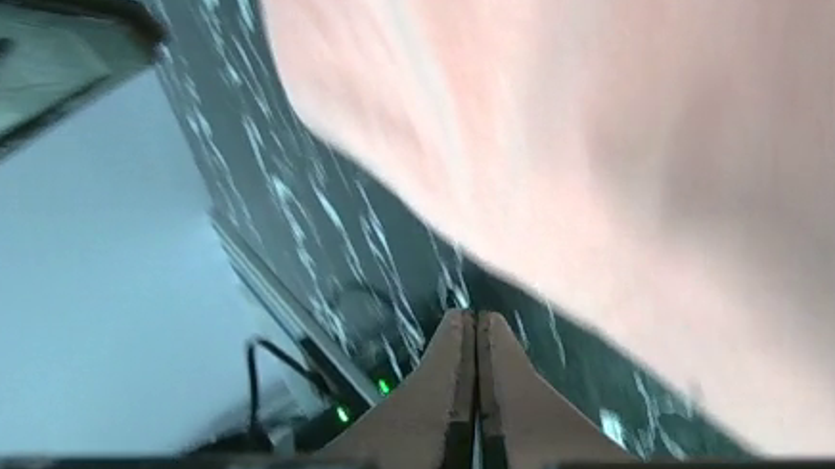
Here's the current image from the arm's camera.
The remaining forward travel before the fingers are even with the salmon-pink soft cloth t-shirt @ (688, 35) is 3.6 cm.
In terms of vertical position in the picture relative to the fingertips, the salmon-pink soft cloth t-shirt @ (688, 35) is further up.
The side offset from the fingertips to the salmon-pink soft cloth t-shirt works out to 4.0 cm right.
